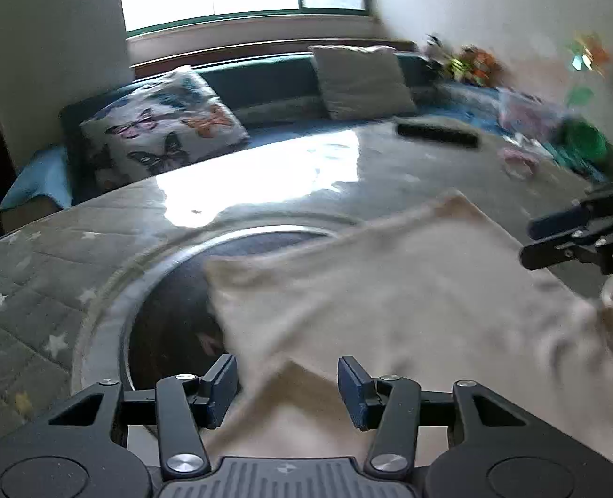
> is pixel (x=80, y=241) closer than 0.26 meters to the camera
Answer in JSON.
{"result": false}
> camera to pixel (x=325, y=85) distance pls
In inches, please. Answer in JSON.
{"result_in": 72.8}
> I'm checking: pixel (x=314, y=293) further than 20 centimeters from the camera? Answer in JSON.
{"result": true}
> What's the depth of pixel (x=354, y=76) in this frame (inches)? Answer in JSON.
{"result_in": 73.0}
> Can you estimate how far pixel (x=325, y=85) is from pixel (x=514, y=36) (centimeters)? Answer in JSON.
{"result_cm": 128.6}
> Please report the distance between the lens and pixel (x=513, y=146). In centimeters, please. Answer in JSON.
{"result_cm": 59.6}
